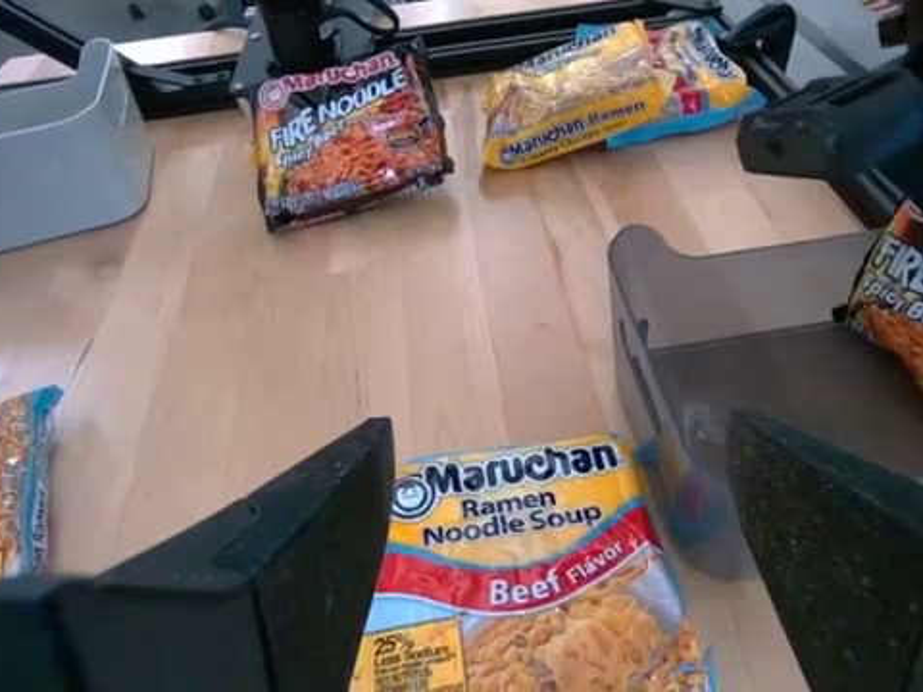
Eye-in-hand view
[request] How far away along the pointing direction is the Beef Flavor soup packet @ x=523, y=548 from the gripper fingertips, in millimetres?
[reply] Around 96 mm to go.
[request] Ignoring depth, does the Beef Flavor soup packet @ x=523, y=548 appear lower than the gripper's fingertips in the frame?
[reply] Yes.
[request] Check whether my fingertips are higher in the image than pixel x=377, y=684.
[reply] Yes.
